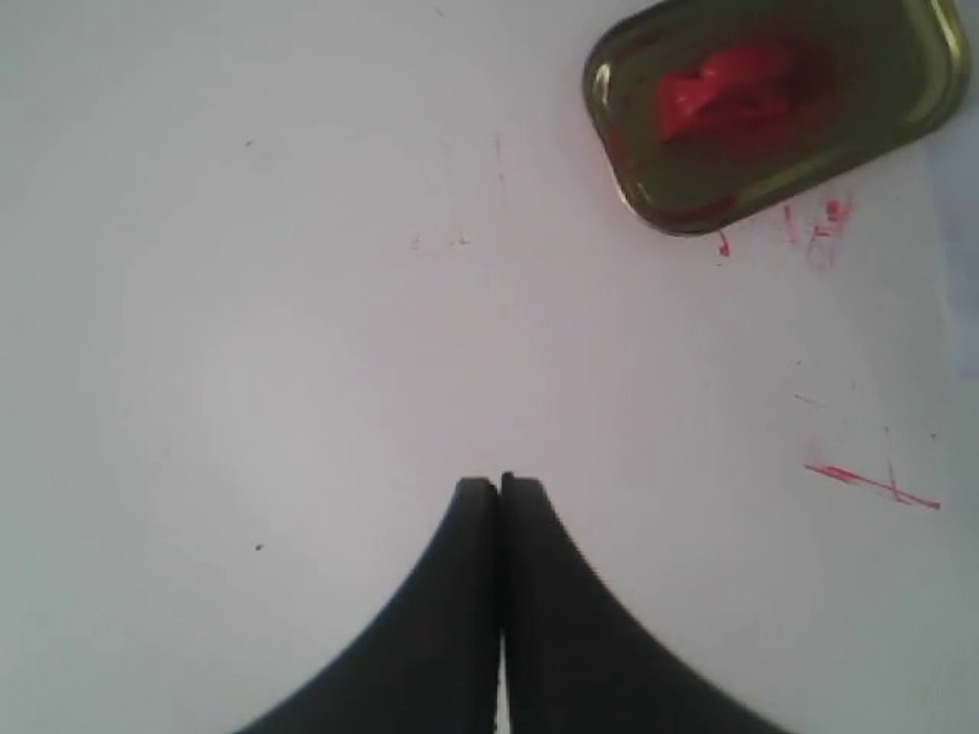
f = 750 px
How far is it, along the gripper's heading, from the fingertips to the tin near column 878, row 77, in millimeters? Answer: Something like 199 mm.
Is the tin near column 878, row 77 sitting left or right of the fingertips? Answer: Right!
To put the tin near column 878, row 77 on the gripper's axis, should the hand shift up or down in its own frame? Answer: Shift up.
